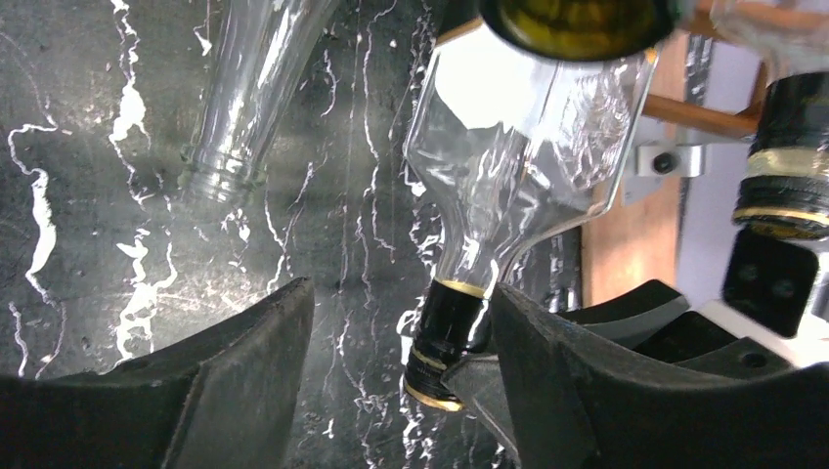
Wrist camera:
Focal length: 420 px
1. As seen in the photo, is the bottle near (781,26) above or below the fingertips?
Above.
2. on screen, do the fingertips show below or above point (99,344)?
Above.
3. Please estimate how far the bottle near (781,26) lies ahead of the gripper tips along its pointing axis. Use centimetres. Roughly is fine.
About 8 cm.
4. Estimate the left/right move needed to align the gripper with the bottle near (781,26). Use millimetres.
144 mm to the right.
